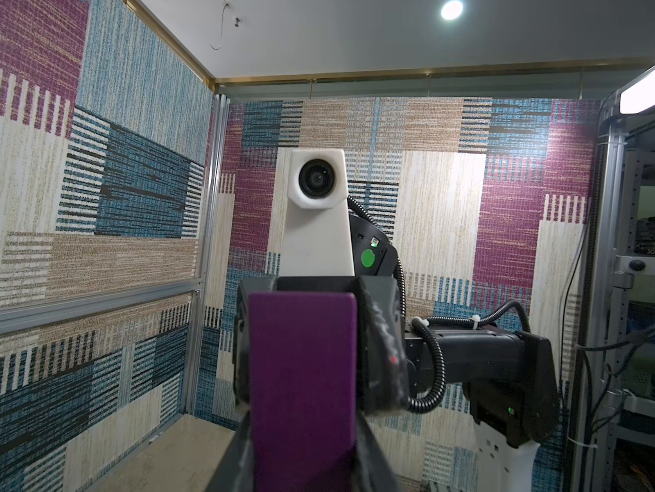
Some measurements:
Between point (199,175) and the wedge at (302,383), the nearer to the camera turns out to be the wedge at (302,383).
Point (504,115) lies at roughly 72 cm from the camera.
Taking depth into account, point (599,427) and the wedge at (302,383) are 91 cm apart.
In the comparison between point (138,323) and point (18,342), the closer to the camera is point (18,342).
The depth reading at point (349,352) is 7 cm.
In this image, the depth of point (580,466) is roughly 69 cm.
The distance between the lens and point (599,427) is 68 cm.
